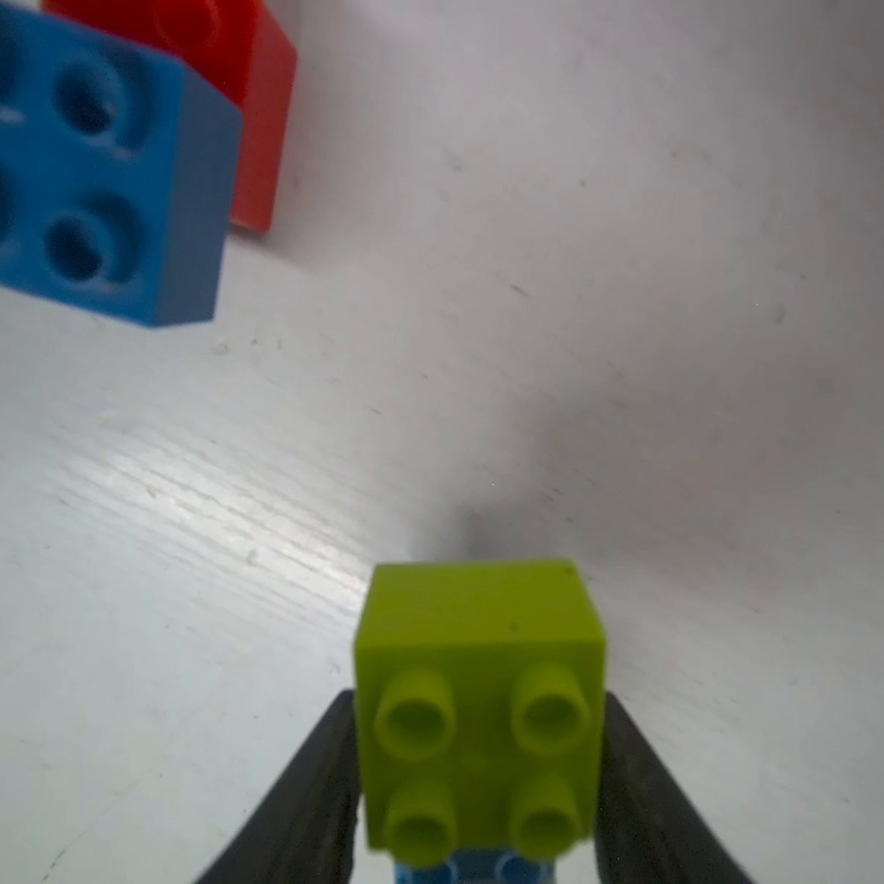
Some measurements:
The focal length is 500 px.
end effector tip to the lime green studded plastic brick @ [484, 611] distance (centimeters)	3.6
